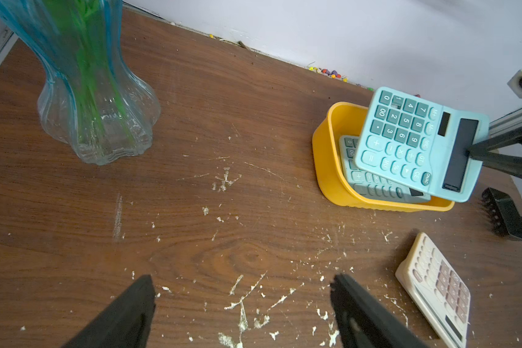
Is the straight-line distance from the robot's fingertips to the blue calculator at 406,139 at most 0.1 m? no
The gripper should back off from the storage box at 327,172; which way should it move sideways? left
